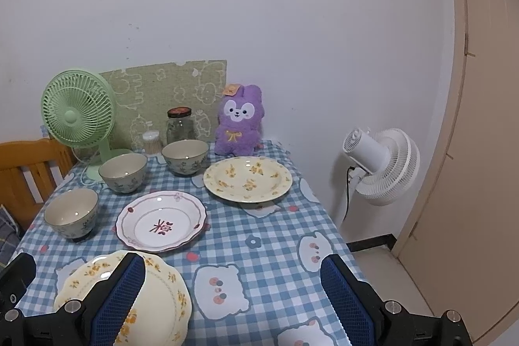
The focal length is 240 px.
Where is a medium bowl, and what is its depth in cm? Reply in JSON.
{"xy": [72, 212], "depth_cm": 43.3}
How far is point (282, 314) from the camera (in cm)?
30.8
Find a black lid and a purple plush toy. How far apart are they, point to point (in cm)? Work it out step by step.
Black lid: at (178, 111), depth ≈ 65.8 cm
Purple plush toy: at (241, 111), depth ≈ 66.6 cm
Gap across the image ≈ 18.1 cm
Depth gap = 66.6 - 65.8 = 0.8 cm
Total distance = sqrt(gap across the image^2 + depth gap^2) = sqrt(18.1^2 + 0.8^2) = 18.1 cm
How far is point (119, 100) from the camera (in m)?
0.672
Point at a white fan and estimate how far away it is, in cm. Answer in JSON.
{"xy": [387, 157], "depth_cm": 68.2}
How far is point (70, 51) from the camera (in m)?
0.541
